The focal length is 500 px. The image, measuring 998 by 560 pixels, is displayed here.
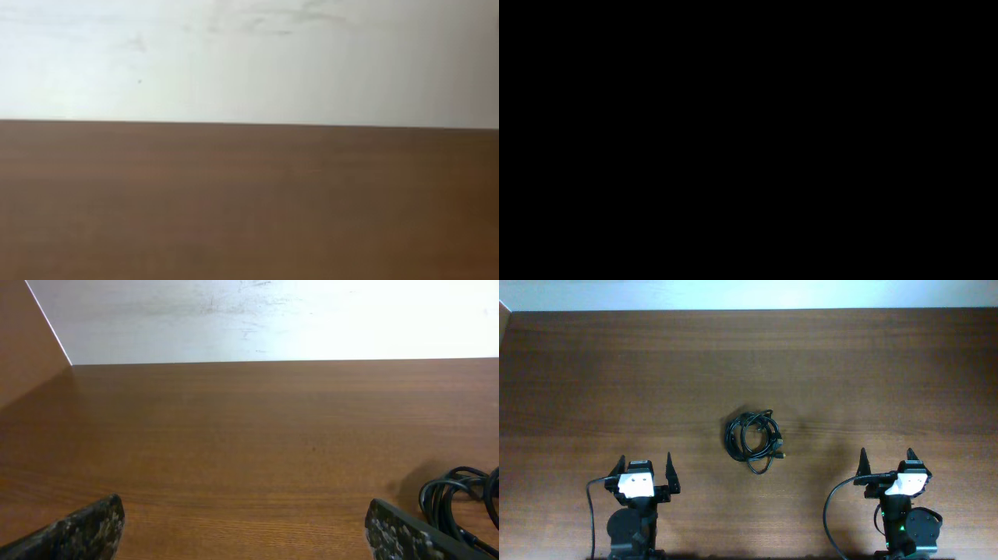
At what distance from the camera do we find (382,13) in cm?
58.9

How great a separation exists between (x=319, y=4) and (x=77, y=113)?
32.0 centimetres

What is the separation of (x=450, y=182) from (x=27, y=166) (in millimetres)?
440

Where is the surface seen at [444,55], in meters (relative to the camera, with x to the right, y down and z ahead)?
(0.231, -0.099, 0.615)

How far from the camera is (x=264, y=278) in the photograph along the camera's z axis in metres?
0.37

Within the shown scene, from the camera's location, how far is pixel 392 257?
39.9cm

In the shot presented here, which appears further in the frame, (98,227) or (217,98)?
(217,98)

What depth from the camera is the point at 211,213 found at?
1.457 feet

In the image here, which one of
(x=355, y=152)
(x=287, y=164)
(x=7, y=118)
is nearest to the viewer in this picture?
(x=287, y=164)

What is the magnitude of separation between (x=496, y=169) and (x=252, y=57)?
299mm

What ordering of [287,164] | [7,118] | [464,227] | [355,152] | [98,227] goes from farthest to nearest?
1. [7,118]
2. [355,152]
3. [287,164]
4. [464,227]
5. [98,227]

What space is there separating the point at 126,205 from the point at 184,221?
0.194 feet

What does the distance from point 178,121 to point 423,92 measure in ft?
1.00

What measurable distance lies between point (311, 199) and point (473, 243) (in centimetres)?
14.3

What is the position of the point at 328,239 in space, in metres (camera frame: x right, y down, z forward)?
(0.066, 0.084, 0.419)

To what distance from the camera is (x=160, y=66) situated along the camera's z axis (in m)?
0.60

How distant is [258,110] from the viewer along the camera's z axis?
630 mm

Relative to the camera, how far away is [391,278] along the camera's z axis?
1.232 feet

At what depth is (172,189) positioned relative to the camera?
480 millimetres

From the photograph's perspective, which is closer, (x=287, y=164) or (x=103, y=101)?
(x=287, y=164)

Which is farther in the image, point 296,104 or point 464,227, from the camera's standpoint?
point 296,104

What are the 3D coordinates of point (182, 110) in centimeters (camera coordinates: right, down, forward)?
(-8.4, -3.5, 62.4)

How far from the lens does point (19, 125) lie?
59.5 centimetres
